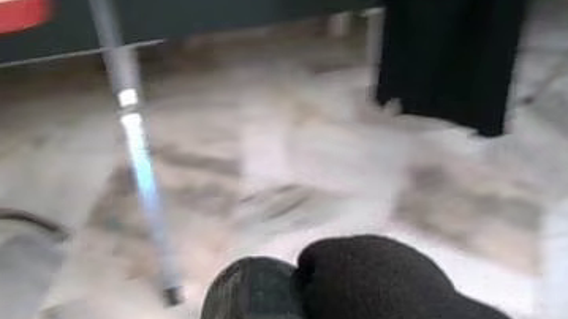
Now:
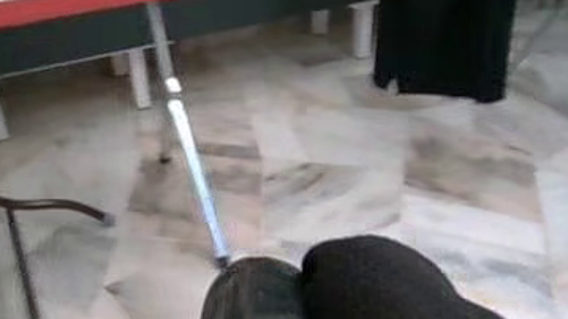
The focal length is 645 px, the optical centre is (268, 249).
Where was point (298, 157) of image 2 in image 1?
[283, 177]
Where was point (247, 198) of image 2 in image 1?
[216, 220]
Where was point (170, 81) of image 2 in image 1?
[126, 93]
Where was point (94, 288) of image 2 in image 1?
[30, 311]
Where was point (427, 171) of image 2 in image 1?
[422, 204]
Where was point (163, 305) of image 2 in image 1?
out of view
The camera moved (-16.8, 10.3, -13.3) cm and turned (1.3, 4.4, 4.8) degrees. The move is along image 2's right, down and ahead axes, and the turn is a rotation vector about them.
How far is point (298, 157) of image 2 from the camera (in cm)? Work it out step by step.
In image 1: (283, 177)
Lens distortion: small
Without the rotation = (283, 177) rotated by (-1.3, -4.4, -4.8) degrees = (228, 193)
Parallax in x = 228 - 298 = -70 px
Pixels from centre = 228 - 268 = -40 px
Depth = (focal length * move right - pixels from centre * move ahead) / parallax = (645 * (-16.8) - (-40) * (-13.3)) / (-70) = (-10836 - 532) / (-70) = -11368 / (-70) = 162.4 cm
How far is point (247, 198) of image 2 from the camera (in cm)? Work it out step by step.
In image 1: (216, 220)
Lens distortion: small
Without the rotation = (216, 220) rotated by (-1.3, -4.4, -4.8) degrees = (164, 241)
Parallax in x = 164 - 247 = -83 px
Pixels from centre = 164 - 268 = -104 px
Depth = (focal length * move right - pixels from centre * move ahead) / parallax = (645 * (-16.8) - (-104) * (-13.3)) / (-83) = (-10836 - 1383.2) / (-83) = -12219.2 / (-83) = 147.2 cm
